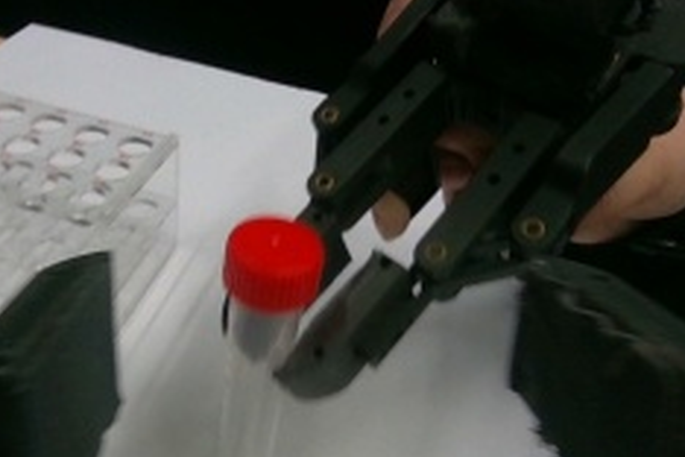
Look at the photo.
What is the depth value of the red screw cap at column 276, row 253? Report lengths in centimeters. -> Its depth is about 13.3 cm.
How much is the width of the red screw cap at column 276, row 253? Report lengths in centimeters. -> About 2.0 cm, judging by the image.
